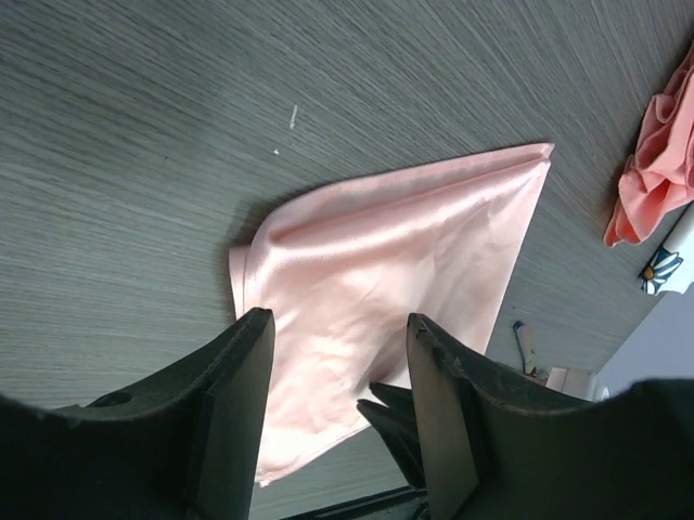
If you measured straight from the spot at pixel (619,35) to the spot at pixel (107,314) with a ruler, what would you get? (in inches) A rough figure will do.
14
If you measured straight from the spot at pixel (516,351) to the spot at pixel (341,65) with a ruler, what would you get? (in inches) A rough figure will do.
17
If you measured straight from the spot at pixel (398,462) to the spot at pixel (69,77) with a ruler, what would you get? (in inches) A rough figure will do.
13
Which is farther out, the spot at pixel (516,351) or the spot at pixel (69,77)?
spot at pixel (516,351)
How much more distant than the spot at pixel (107,314) is the spot at pixel (398,462)? (in inches) A rough figure will do.
6
Please tell me the depth of the spot at pixel (619,35) as seen from the camera. (in inches) A rough figure will do.
12
what is distance of the spot at pixel (668,57) to the camera
(in inches) A rough figure will do.
14
What's the depth of the spot at pixel (341,65) in this frame? (in inches) A rough figure will do.
8
